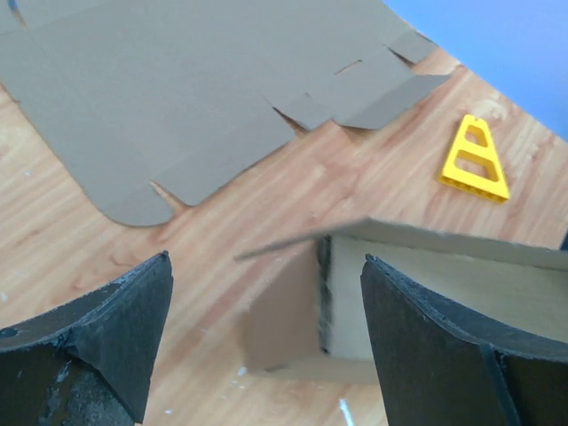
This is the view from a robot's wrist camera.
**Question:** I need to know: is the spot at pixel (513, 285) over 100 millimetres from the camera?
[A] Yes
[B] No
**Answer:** [A] Yes

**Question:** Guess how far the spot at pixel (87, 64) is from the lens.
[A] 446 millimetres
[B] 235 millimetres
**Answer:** [A] 446 millimetres

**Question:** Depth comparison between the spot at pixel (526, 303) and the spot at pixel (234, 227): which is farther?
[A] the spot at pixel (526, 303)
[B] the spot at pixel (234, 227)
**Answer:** [B] the spot at pixel (234, 227)

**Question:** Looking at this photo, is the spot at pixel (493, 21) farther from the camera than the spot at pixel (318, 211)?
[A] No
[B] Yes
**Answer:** [B] Yes

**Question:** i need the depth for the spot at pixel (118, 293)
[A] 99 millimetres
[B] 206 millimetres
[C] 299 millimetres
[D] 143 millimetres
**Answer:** [A] 99 millimetres

